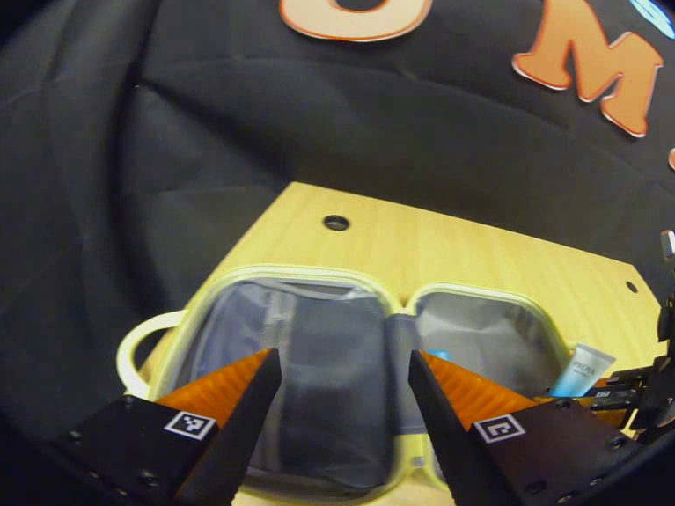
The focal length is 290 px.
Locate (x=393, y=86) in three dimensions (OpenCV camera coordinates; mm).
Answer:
(106, -361, 444)

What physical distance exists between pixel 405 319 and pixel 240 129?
0.593m

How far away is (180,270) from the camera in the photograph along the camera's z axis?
0.881 metres

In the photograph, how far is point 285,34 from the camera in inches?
15.38

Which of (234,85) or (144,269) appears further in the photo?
(144,269)

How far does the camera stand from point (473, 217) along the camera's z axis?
0.658 meters

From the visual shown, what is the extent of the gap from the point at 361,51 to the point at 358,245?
1.439 ft

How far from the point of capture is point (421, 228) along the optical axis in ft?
2.082

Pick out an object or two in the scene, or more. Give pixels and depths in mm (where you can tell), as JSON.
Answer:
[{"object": "table", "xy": [474, 248], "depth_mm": 591}, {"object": "suitcase", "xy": [389, 303], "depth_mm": 342}, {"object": "tube", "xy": [583, 370]}]

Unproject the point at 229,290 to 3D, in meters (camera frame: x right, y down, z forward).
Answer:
(-0.139, 0.056, 0.341)

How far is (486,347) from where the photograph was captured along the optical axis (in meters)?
0.357

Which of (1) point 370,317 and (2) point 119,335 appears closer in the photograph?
(1) point 370,317

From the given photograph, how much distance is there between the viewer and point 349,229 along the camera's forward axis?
59.9cm

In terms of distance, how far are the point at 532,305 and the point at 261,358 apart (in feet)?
1.335

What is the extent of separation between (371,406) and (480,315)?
0.240 meters

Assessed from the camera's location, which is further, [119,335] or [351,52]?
[119,335]

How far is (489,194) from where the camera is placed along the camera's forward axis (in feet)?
1.942

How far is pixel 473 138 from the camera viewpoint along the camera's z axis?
0.491 metres
